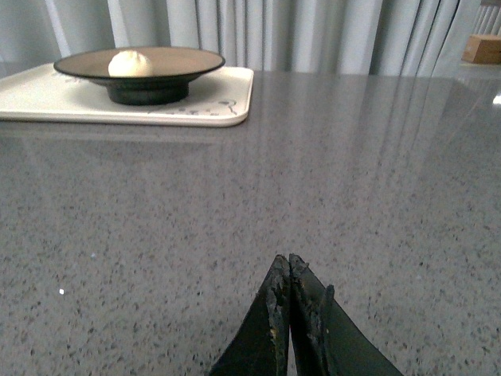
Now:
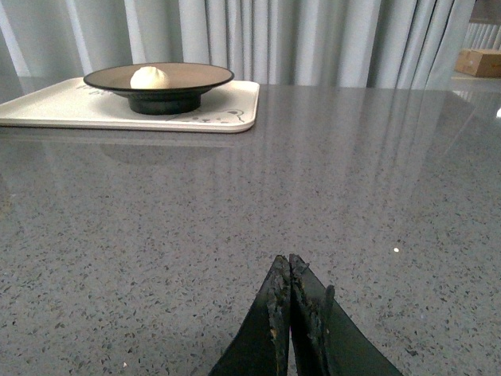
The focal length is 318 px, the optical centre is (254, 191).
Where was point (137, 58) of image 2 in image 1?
[119, 41]
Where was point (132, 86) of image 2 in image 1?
[110, 73]
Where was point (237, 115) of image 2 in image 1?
[229, 105]
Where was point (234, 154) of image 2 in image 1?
[224, 153]
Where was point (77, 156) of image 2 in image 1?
[43, 155]
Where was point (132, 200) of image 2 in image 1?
[102, 211]
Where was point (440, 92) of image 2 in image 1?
[447, 80]
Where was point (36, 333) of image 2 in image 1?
out of view
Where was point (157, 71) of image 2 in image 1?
[138, 56]
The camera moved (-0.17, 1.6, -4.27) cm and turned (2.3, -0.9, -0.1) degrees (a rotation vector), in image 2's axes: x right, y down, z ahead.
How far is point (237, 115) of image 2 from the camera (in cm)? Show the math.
Same point in image 1: (229, 105)
Lens distortion: small
With the camera's turn undone = (229, 105) rotated by (-2.3, 0.9, 0.1) degrees = (234, 119)
Disparity in y = 119 - 115 = 4 px, too small to triangulate
Depth by eye ≈ 47.7 cm
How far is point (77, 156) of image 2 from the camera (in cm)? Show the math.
Same point in image 1: (43, 155)
Lens distortion: small
With the camera's turn undone = (43, 155) rotated by (-2.3, 0.9, 0.1) degrees = (51, 168)
Disparity in x = 51 - 77 = -26 px
Pixels from centre = 51 - 254 = -203 px
Depth = (focal length × move right - pixels from centre × move ahead) / disparity = (318 × (-0.17) - (-203) × (-4.27)) / (-26) = (-54.06 - 866.81) / (-26) = -920.87 / (-26) = 35.4 cm
